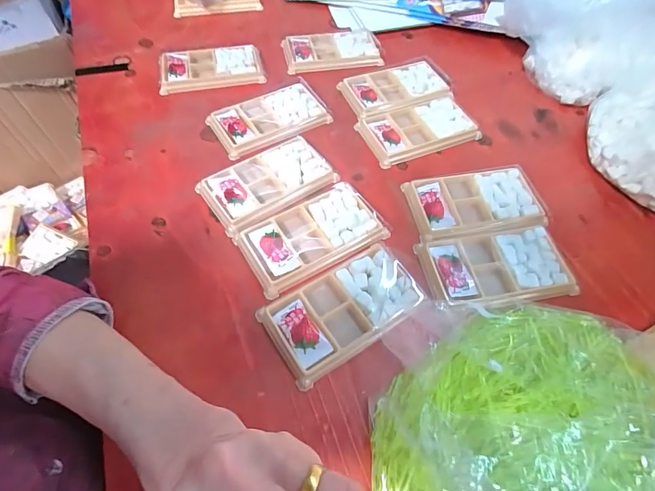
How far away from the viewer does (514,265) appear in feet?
1.165

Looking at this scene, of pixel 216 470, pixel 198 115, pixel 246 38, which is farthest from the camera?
pixel 246 38

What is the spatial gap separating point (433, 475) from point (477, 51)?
1.917ft

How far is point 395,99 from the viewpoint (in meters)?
0.490

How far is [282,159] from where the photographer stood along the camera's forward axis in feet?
1.388

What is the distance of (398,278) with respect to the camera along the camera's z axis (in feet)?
1.135

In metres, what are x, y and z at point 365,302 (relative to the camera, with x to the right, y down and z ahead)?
(0.033, 0.050, 0.328)

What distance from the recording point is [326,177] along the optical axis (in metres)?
0.420

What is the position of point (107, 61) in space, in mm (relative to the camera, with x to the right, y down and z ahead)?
(-312, -260, 546)

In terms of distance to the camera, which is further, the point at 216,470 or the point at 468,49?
the point at 468,49

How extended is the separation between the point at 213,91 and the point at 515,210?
0.404 m

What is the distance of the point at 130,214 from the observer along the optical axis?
39.1cm

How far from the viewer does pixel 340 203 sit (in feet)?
1.292

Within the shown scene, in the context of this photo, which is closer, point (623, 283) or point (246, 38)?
point (623, 283)

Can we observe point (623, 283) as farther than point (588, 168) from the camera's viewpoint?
No

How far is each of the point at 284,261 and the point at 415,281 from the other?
12.2cm

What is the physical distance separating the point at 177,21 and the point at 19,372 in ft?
1.895

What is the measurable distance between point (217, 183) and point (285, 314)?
0.557 ft

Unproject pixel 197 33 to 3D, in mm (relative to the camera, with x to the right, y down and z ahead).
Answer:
(-204, -332, 603)

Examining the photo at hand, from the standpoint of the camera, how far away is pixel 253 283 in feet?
1.155

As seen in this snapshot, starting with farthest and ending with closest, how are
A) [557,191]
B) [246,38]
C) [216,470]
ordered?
[246,38] > [557,191] > [216,470]

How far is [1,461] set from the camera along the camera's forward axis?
265 mm

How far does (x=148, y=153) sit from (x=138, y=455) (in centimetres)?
35.1
